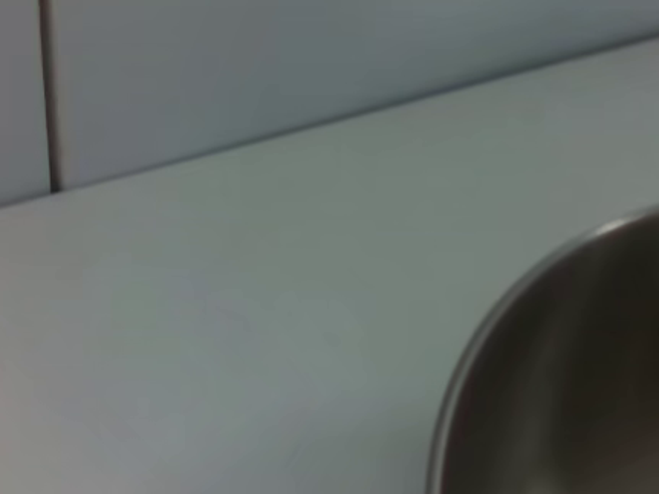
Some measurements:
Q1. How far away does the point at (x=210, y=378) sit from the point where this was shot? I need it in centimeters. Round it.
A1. Roughly 30 cm from the viewpoint.

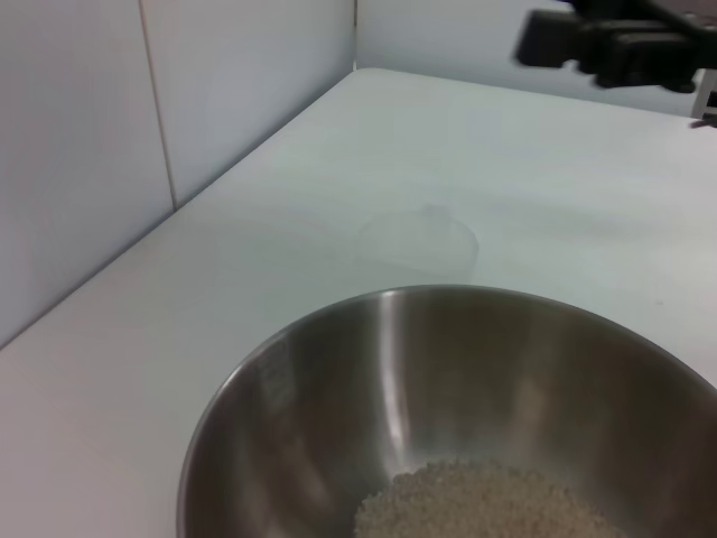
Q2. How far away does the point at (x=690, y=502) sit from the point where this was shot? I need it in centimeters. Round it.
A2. Roughly 29 cm from the viewpoint.

